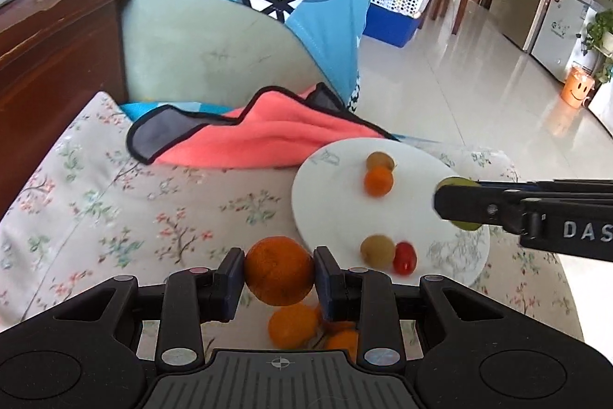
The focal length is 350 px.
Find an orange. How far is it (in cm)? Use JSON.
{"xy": [279, 271], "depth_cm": 13.3}
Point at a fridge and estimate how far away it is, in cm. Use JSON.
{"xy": [558, 47], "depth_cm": 191.2}
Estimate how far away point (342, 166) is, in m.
0.361
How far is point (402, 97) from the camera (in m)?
1.251
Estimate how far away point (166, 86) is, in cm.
45.5
